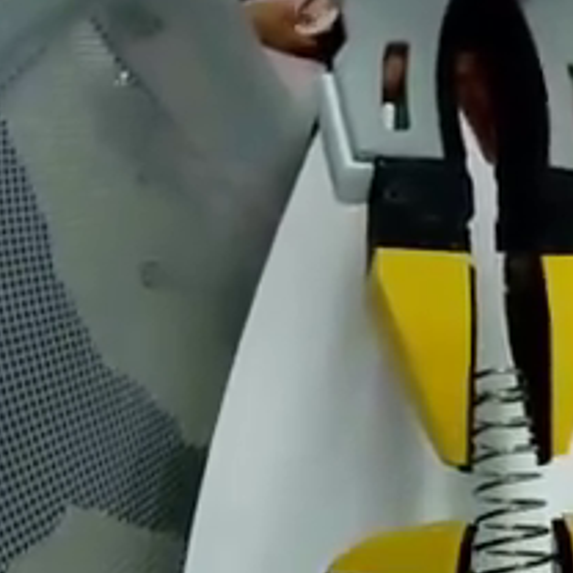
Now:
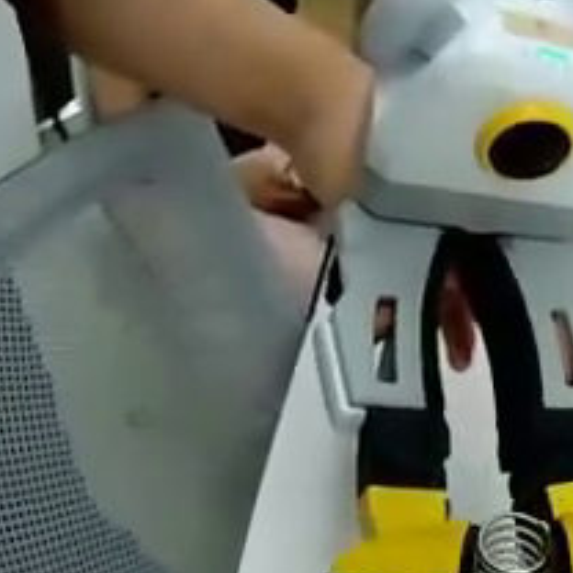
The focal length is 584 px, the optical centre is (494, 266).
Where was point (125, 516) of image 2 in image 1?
[117, 348]
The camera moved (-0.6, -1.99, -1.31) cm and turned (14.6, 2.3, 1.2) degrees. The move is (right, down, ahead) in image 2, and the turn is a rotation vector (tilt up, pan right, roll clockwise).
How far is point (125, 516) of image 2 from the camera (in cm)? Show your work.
Same point in image 1: (117, 348)
Lens distortion: too large to triangulate
Depth ≈ 20.1 cm
